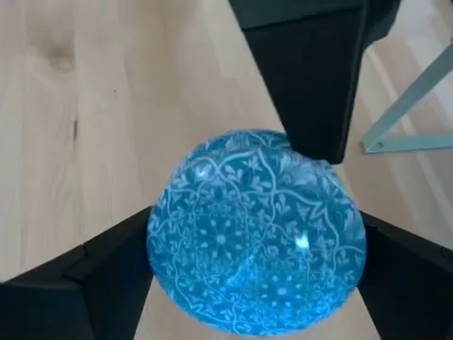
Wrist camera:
- I want to know how far the round blue patterned ball is from the camera. Report lengths in inches. Return JSON.
- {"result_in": 3.3}
- Does the round blue patterned ball measure less than 1.4 inches from side to side? Return JSON.
- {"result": false}
